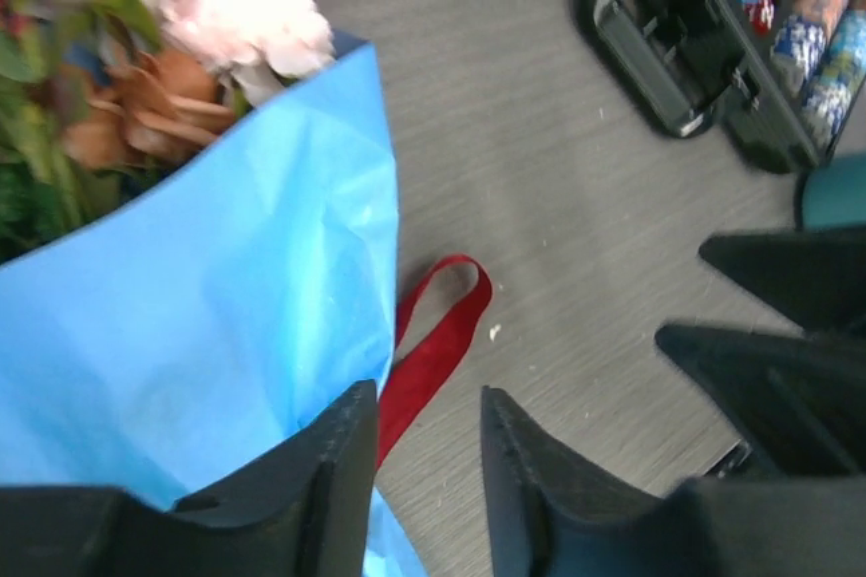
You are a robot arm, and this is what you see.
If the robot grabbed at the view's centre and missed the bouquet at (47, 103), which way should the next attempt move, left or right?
left
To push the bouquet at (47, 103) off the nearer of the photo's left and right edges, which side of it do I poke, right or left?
right
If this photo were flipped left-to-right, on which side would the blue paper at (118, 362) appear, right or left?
right
